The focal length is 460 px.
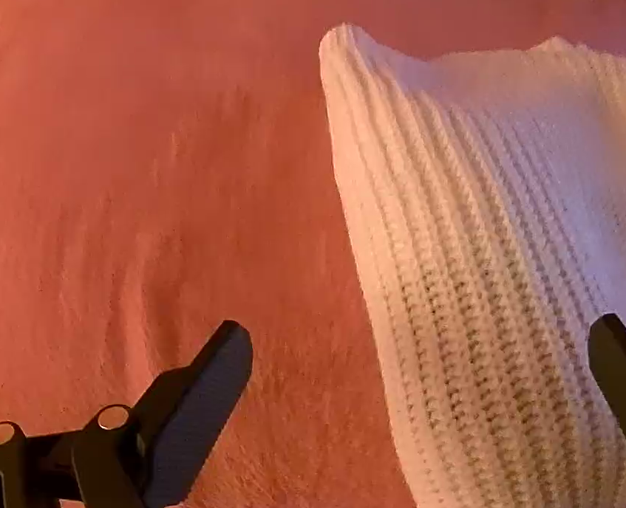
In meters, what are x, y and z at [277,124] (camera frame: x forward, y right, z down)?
(0.264, -0.023, -0.076)

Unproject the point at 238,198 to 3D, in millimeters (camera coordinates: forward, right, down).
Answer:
(239, -40, -28)

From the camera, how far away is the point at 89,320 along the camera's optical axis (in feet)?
0.670

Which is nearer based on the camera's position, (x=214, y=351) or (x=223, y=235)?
(x=214, y=351)

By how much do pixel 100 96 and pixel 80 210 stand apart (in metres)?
0.082

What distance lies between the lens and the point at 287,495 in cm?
18.1

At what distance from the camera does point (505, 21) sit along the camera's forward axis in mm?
336

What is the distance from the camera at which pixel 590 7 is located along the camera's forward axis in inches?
14.57

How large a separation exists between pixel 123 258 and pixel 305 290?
0.095 meters

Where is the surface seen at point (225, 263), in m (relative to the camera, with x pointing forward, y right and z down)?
(0.224, -0.044, 0.006)

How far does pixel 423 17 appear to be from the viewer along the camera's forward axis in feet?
1.052

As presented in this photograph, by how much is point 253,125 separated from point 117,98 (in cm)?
9.4

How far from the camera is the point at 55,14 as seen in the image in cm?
28.9

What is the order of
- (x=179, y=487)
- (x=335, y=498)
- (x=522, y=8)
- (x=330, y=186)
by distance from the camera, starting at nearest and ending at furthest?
1. (x=179, y=487)
2. (x=335, y=498)
3. (x=330, y=186)
4. (x=522, y=8)

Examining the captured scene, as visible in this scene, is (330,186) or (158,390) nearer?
(158,390)

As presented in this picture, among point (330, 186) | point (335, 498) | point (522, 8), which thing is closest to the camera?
point (335, 498)

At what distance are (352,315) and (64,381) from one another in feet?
0.485

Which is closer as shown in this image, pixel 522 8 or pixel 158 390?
pixel 158 390

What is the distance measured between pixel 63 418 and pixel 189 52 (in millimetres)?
236

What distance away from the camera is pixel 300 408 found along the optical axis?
7.82 inches

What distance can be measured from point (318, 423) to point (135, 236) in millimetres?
127

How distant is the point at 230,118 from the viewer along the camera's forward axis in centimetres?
26.2

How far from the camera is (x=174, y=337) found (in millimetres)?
206
